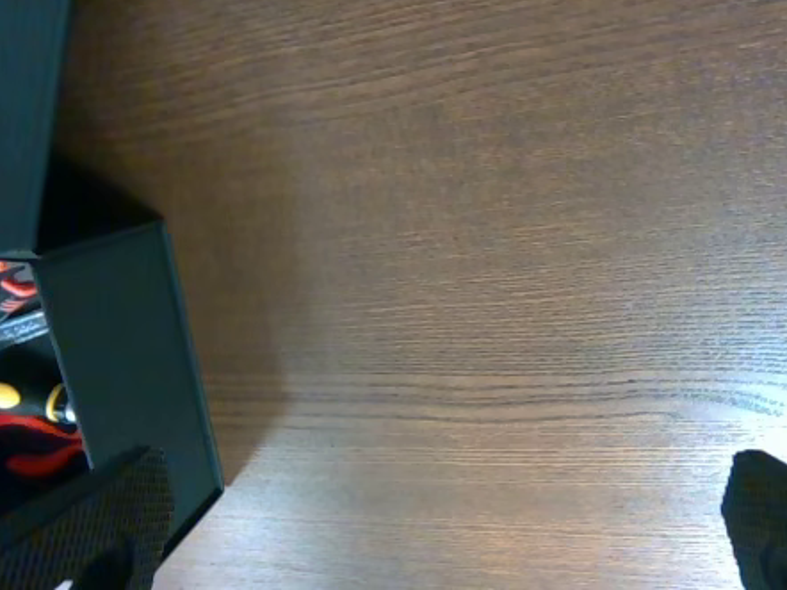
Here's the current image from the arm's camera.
### Measure the sideways offset of the screwdriver near column 8, row 391 from the jaws.
It comes to 26.6cm left.

### Along the direction of approach, how far does the screwdriver near column 8, row 391 lie ahead of the tips?
Around 20.9cm forward.

